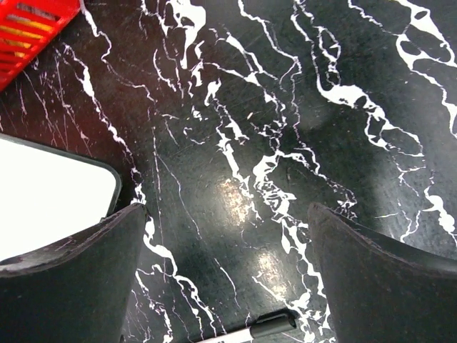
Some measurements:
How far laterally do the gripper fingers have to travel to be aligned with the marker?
Right 4.6 cm.
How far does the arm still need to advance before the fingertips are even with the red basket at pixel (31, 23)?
17.3 cm.
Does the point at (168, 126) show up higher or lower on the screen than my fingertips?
Higher.
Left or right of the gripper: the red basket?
Left.
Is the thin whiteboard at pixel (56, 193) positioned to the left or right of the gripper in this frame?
Left.
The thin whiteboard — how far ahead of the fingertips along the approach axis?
6.4 cm.
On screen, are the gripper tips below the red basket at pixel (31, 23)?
Yes.
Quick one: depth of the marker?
25.2 cm.
